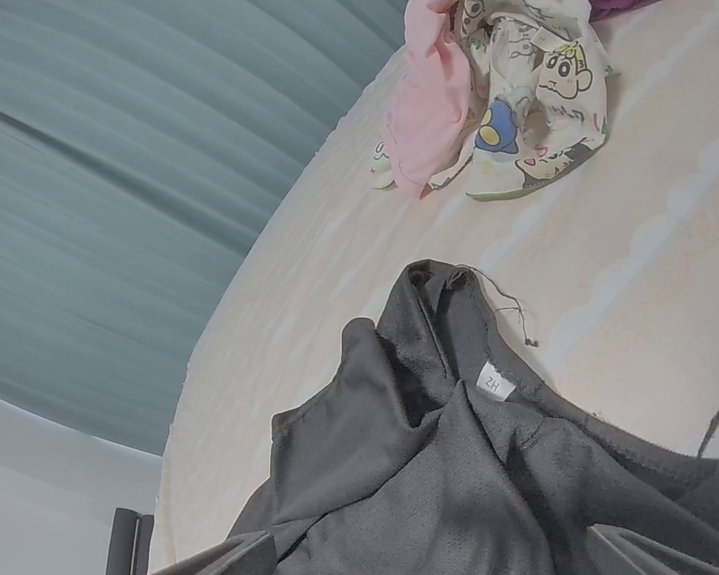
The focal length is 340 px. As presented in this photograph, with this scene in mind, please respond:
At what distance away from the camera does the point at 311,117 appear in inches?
56.86

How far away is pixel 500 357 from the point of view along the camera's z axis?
14.4cm

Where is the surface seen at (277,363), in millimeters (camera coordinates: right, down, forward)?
(-105, 92, 420)

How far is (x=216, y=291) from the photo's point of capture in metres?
1.733

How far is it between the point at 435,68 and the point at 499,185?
0.408ft

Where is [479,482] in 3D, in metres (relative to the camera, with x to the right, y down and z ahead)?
(0.044, 0.072, 0.108)

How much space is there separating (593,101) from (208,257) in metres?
1.707

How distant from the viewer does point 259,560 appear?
2.86 inches

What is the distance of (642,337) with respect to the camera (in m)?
0.104

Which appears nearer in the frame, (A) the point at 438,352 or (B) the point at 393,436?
(B) the point at 393,436

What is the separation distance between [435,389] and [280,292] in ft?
1.493

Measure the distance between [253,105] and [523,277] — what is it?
1.519 metres

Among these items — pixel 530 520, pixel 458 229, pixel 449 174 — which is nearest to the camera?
pixel 530 520

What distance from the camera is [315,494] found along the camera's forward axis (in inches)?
7.14

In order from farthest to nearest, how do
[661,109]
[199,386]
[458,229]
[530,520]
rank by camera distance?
[199,386], [458,229], [661,109], [530,520]

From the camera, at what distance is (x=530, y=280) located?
0.166 metres

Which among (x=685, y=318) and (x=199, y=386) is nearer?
(x=685, y=318)

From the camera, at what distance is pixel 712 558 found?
43 mm

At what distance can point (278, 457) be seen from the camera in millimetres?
247

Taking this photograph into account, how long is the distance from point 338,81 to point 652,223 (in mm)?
1536

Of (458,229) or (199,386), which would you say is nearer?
(458,229)

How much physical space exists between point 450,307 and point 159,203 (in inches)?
65.13

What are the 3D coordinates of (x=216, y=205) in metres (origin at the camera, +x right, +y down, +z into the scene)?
(-0.649, -0.383, 1.543)
